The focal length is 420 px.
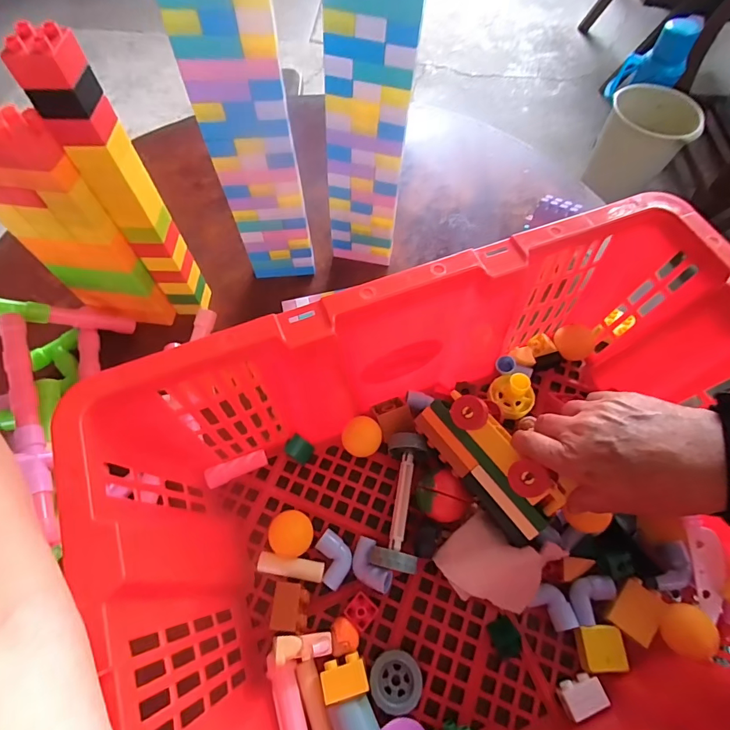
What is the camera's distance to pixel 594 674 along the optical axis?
1.029 feet

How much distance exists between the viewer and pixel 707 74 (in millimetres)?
1355

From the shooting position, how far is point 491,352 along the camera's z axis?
404mm

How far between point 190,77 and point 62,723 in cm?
36.7

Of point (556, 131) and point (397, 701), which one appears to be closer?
point (397, 701)

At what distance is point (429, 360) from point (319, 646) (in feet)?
0.81

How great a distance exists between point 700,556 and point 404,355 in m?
0.29

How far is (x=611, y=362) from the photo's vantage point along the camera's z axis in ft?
1.33

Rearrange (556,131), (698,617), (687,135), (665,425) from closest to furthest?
(665,425), (698,617), (687,135), (556,131)

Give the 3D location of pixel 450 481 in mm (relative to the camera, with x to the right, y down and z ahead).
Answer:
(71, 96, 345)

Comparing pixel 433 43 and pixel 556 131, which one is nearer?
pixel 556 131

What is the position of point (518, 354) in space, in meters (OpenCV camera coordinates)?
(0.155, -0.011, 0.423)

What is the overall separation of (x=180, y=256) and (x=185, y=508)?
0.23m

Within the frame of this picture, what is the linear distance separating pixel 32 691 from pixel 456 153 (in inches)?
25.72

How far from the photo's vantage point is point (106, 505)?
239 mm

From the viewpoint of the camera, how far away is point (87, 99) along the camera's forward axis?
274mm

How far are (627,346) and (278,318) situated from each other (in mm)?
323

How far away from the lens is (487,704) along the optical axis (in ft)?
1.03

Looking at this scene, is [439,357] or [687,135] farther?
[687,135]

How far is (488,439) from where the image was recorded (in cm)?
33.3

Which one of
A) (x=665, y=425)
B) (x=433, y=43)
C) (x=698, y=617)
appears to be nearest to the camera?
(x=665, y=425)

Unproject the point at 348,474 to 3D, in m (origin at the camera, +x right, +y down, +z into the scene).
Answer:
(-0.015, 0.101, 0.386)

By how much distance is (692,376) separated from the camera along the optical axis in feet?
1.14
